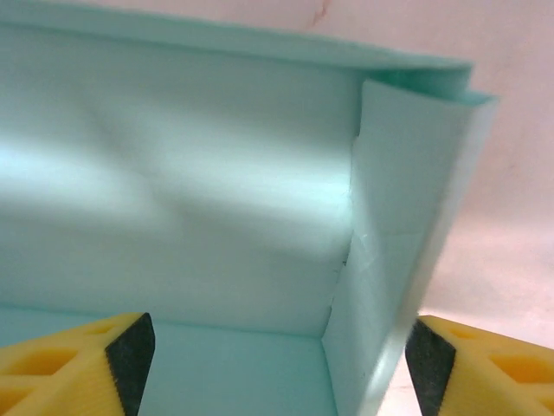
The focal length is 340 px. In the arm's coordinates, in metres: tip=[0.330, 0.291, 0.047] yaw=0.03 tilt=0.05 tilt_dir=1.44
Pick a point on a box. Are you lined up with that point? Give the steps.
Box: pixel (253, 186)
Where the gripper would land: (279, 267)
Gap right in the picture: about -0.009 m
Gap up in the picture: about 0.030 m
Picture right, in the arm's axes = (cos(yaw), sin(yaw)) = (cos(0.03), sin(0.03)) = (1.000, 0.030)
Picture up, in the arm's axes = (-sin(yaw), cos(yaw)) = (-0.030, 1.000)
Move = gap right * picture right + gap up * picture up = -0.009 * (1.000, 0.030) + 0.030 * (-0.030, 1.000) = (-0.010, 0.030) m
Goal = tip + move = (0.330, 0.291) + (-0.010, 0.030) = (0.320, 0.321) m
Distance to move = sqrt((-0.010)^2 + 0.030^2) = 0.032 m
Lined up (within 0.02 m)? 0.032 >= 0.02, so no
